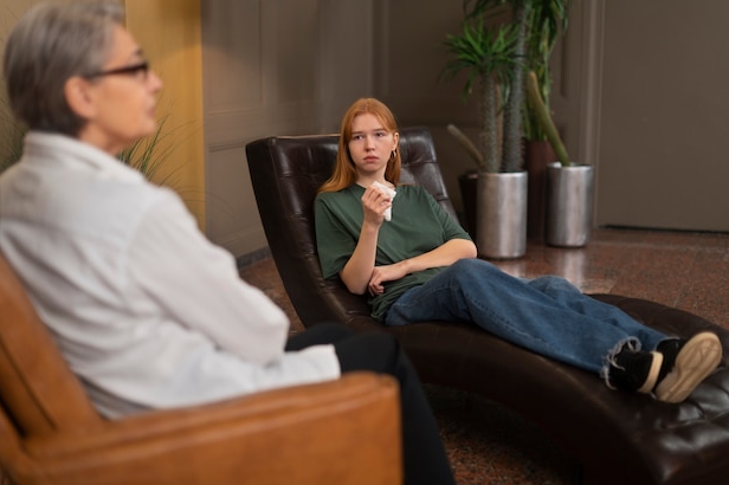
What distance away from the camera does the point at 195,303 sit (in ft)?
5.01

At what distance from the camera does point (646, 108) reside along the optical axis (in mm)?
6250

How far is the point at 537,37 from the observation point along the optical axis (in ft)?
18.9

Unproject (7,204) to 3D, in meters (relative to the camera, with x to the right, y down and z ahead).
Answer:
(-0.55, -0.06, 1.56)

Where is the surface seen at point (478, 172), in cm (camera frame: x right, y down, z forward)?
(64, -39, 568)

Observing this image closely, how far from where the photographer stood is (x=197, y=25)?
482cm

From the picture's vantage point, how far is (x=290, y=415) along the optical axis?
4.86 feet

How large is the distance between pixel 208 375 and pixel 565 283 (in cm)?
149

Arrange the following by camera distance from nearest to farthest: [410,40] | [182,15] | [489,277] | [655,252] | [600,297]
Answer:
[489,277] → [600,297] → [182,15] → [655,252] → [410,40]

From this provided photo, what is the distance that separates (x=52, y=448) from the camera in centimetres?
139

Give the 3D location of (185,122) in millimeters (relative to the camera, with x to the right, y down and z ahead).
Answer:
(-843, -565, 4781)

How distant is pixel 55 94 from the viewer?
1.50 metres

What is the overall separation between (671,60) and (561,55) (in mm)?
661

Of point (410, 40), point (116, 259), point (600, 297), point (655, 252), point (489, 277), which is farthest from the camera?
point (410, 40)

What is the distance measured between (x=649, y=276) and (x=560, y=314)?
8.62ft

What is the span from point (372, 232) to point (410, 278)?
230 millimetres

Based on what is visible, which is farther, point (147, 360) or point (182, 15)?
point (182, 15)

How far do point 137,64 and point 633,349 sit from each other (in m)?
1.44

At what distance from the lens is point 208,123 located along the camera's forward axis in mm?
4945

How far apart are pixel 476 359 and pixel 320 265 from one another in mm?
667

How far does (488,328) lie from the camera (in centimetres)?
262

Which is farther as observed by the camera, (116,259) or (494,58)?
(494,58)

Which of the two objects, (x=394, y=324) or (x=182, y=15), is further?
(x=182, y=15)
